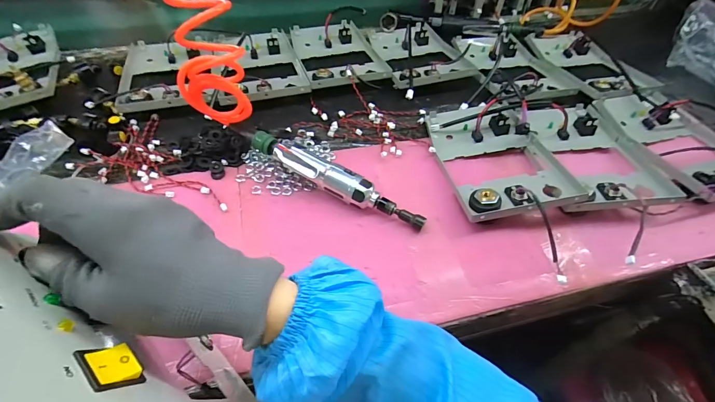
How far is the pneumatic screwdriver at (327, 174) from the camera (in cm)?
46.9
